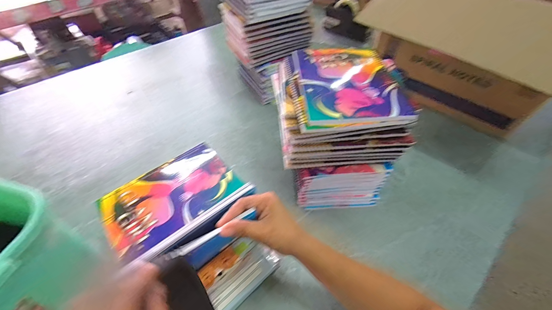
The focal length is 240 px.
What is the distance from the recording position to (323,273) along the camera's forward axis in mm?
320

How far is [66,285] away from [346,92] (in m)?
0.50

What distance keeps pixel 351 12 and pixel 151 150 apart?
0.94 metres

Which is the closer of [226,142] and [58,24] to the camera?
[226,142]

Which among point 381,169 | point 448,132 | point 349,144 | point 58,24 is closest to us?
point 349,144

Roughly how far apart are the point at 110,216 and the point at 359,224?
0.44 metres

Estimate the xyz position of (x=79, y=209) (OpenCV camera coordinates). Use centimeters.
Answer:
(-41.0, 11.5, 50.7)

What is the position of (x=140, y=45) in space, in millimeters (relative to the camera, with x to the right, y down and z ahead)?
(-1212, -984, 2168)

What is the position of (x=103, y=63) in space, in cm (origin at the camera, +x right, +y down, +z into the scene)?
(-72.9, -38.5, 102.1)

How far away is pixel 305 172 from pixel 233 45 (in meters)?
0.47

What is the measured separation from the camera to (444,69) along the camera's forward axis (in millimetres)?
629

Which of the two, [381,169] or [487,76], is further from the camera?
[487,76]

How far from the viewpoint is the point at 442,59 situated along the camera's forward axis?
1.964 ft

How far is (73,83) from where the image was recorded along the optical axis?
0.89 meters

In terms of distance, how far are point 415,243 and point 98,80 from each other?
111.1 cm

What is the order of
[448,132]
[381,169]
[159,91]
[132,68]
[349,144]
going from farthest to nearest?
[132,68]
[159,91]
[448,132]
[381,169]
[349,144]

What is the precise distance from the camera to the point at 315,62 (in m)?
0.42

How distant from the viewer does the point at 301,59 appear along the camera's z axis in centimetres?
42.6

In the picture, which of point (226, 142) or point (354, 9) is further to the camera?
point (354, 9)

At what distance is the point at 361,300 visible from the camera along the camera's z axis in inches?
12.43

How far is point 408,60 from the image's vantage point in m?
0.69

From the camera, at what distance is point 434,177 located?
1.814 ft

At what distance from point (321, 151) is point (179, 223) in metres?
0.25
